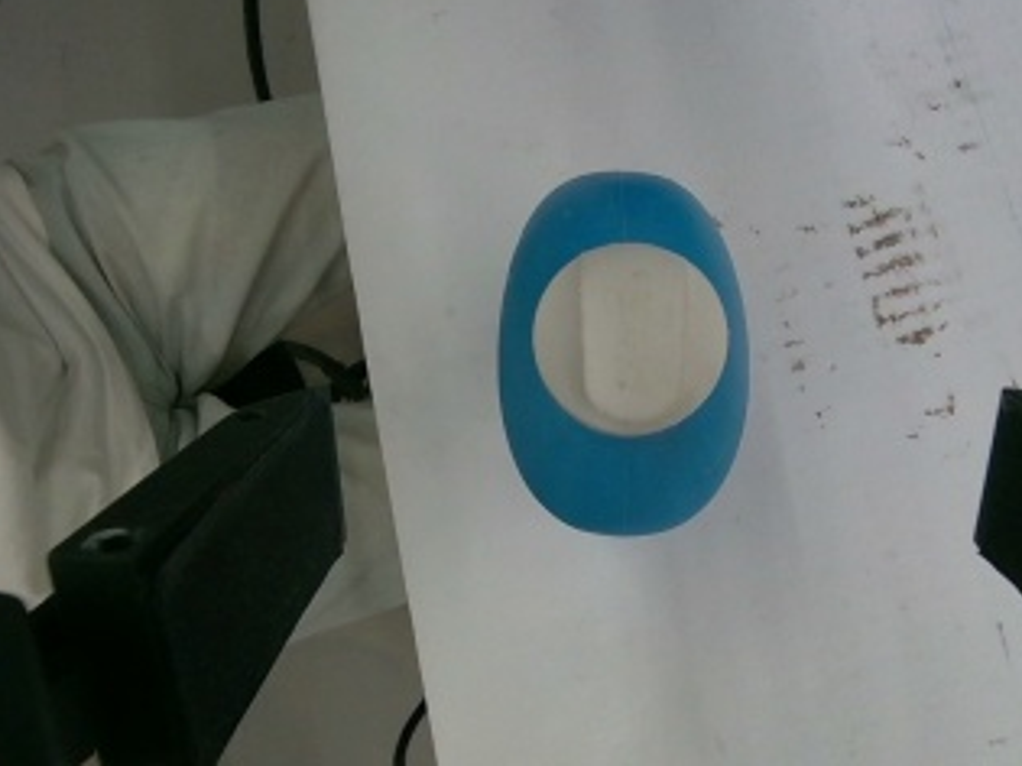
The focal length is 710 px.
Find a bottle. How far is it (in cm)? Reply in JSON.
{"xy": [627, 355], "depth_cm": 10.9}
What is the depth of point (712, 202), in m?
0.320
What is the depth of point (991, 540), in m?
0.094
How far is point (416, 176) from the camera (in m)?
0.323
